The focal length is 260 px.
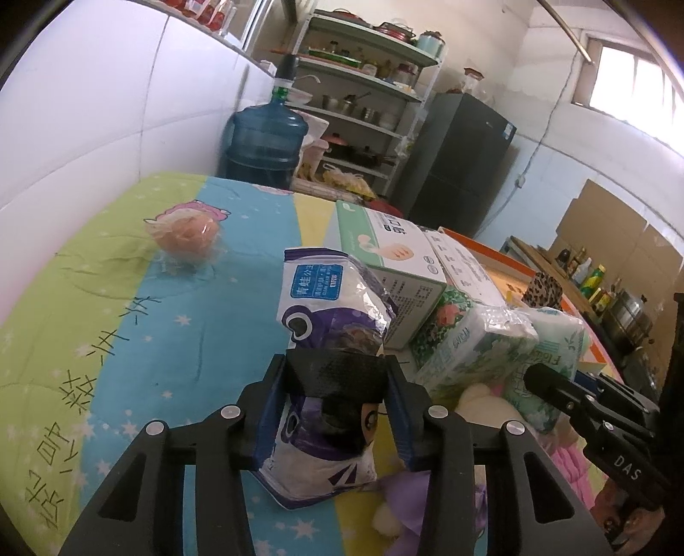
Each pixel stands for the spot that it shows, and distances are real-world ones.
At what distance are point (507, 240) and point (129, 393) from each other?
154.1 cm

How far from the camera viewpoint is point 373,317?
111 mm

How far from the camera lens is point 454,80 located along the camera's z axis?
1598mm

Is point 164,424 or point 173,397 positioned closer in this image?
point 164,424

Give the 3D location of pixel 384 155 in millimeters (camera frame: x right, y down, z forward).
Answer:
(407, -1185, 2040)

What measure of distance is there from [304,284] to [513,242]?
4.654 ft

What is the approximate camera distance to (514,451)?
0.172 feet

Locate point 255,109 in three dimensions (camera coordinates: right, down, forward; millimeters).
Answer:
(-276, -616, 702)

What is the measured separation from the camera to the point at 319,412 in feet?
0.30

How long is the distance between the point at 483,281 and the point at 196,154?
65.5cm

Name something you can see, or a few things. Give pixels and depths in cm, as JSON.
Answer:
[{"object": "purple-and-white tissue pack", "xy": [329, 342], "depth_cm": 10.3}, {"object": "desk", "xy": [128, 300], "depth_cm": 14.2}]

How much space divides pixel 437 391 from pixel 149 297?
0.646 feet

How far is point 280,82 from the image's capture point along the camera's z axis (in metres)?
0.66

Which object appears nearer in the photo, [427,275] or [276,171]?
[427,275]

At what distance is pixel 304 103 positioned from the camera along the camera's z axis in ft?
4.99

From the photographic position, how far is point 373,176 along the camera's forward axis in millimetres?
2026

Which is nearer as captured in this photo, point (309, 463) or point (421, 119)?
point (309, 463)

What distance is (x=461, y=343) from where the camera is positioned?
12.2 cm
